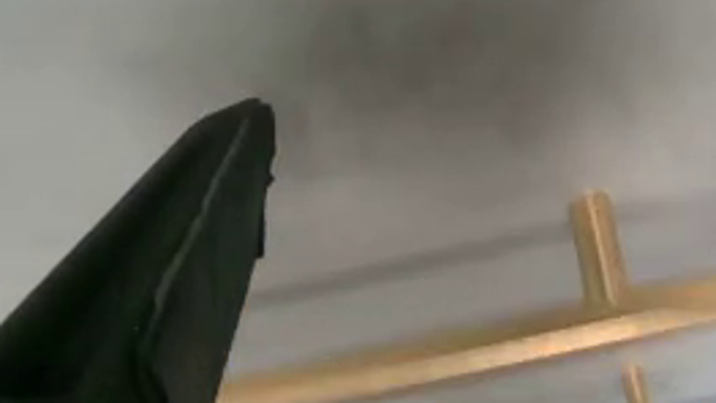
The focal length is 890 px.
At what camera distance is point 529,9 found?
6.27 inches

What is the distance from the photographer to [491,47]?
0.554 ft

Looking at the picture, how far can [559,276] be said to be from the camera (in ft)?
0.905

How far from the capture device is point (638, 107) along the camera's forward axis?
0.637 feet

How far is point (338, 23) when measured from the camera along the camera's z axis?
0.521ft

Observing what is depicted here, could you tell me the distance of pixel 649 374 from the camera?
1.387ft

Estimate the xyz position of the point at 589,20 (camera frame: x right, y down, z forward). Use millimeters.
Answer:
(44, -35, 163)

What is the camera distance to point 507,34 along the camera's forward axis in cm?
16.5

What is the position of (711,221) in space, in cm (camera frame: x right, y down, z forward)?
(10.7, 0.7, 25.6)

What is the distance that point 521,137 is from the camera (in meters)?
0.200

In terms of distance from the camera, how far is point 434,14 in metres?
0.158
